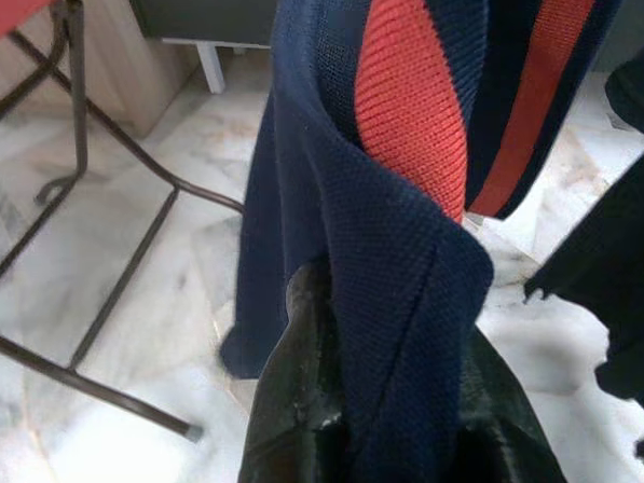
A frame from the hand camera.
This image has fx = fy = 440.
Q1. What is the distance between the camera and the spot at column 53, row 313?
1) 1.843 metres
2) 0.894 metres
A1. 2

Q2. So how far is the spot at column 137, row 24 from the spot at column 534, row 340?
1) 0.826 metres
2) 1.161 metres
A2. 2

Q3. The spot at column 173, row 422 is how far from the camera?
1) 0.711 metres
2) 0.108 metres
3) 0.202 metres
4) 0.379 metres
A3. 1

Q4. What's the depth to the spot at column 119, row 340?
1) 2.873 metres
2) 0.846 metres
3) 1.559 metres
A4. 2

